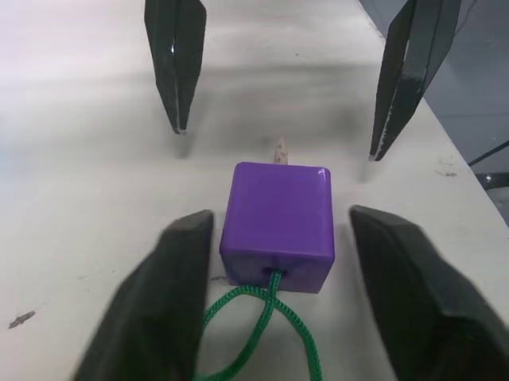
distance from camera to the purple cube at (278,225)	0.084 metres
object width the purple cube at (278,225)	0.029 metres
